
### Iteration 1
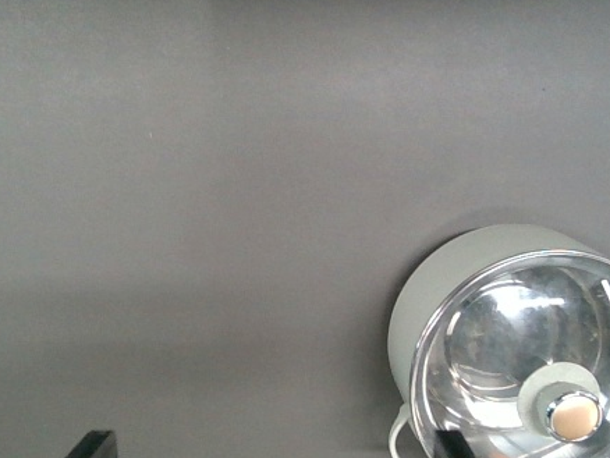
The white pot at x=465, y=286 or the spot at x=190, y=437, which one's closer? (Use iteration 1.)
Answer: The white pot at x=465, y=286
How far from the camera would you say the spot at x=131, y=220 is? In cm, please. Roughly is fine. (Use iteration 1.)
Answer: 57 centimeters

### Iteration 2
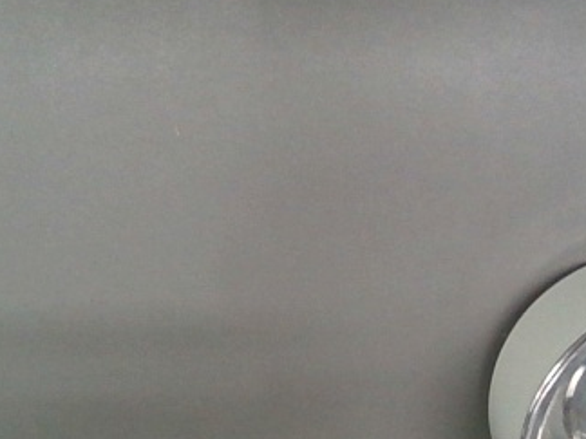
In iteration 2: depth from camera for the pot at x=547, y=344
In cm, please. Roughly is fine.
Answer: 47 centimeters
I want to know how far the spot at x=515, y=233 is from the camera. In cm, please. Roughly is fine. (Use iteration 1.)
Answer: 53 centimeters
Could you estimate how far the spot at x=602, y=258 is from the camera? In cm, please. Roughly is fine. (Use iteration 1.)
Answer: 45 centimeters
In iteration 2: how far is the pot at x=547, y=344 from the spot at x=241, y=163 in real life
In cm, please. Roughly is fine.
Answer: 27 centimeters
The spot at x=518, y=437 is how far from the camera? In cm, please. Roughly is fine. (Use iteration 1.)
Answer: 54 centimeters
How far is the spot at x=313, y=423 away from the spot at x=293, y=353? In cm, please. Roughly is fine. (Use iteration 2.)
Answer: 7 centimeters
